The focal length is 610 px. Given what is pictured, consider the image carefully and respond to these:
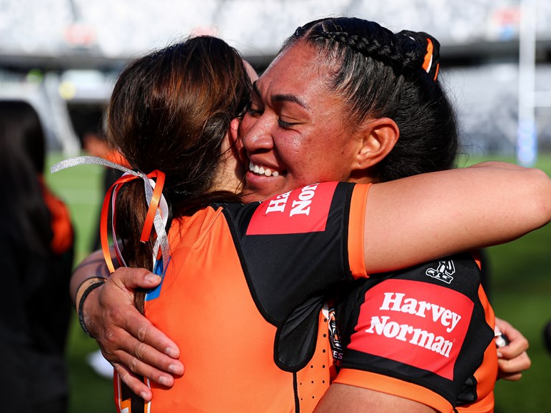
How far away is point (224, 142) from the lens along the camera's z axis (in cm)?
174

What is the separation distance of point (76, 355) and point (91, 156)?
476 centimetres

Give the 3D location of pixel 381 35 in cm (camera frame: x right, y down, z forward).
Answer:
(28, -45, 159)

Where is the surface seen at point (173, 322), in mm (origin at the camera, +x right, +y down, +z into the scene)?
(-233, 266, 1399)

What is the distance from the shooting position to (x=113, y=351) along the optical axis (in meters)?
1.58

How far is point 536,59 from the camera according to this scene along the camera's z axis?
3175 centimetres

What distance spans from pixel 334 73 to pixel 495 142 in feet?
97.2

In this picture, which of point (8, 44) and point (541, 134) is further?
point (8, 44)

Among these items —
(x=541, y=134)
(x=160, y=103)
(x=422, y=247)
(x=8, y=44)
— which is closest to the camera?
(x=422, y=247)

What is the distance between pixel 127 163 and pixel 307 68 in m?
0.63

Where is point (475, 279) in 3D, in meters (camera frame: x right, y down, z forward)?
(0.46, 0.17, 1.40)

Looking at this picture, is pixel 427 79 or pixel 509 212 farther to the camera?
pixel 427 79

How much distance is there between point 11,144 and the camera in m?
3.58

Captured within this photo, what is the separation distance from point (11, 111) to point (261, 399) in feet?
9.62

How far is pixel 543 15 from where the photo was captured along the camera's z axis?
3101cm

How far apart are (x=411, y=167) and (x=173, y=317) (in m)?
0.78

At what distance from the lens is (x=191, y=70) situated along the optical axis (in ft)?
5.28

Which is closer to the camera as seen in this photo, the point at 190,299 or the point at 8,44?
the point at 190,299

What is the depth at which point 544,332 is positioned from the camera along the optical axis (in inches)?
108

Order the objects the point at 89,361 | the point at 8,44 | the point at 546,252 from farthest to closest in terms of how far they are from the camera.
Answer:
the point at 8,44 > the point at 546,252 > the point at 89,361

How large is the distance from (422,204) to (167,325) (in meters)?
0.64

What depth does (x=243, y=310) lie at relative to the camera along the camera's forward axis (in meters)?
1.31

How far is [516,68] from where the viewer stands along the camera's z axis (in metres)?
31.5
